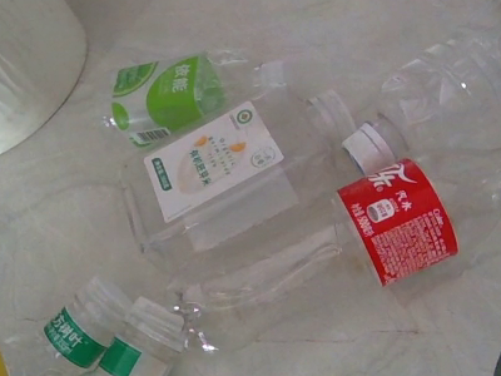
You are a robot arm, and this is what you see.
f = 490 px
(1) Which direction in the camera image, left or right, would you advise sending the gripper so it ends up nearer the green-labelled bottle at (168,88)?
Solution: left
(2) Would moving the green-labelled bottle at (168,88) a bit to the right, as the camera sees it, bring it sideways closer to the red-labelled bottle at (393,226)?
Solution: yes
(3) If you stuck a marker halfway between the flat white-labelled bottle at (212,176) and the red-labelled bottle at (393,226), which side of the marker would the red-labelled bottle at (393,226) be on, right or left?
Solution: right
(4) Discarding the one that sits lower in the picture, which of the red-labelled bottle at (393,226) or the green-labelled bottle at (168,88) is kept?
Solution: the green-labelled bottle
